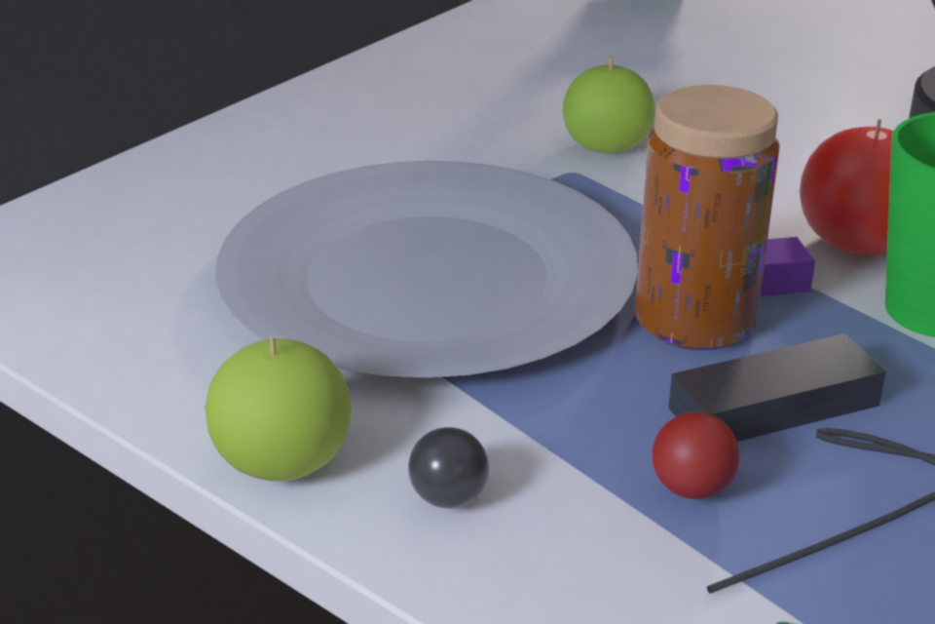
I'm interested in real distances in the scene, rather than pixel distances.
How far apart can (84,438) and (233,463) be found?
120mm

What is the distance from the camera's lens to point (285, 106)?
109.6cm

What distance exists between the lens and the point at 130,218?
37.29 inches

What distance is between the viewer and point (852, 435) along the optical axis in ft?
2.45

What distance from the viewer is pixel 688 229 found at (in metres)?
0.77

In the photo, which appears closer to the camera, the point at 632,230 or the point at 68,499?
the point at 632,230

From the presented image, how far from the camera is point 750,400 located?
29.03 inches

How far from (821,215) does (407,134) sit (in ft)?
1.06

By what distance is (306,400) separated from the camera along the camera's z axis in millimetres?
683

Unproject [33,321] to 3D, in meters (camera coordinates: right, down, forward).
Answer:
(-0.257, 0.005, 0.843)

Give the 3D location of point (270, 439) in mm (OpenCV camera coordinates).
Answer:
(-94, 61, 680)

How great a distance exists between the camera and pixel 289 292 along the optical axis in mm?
855

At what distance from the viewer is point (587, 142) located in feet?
3.31

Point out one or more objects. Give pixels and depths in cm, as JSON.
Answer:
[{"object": "ball", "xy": [448, 467], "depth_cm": 67.7}]

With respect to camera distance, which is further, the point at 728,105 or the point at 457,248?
the point at 457,248

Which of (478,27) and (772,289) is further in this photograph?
(478,27)

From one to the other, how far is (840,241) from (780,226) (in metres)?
0.06

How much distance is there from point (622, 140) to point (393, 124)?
180 mm
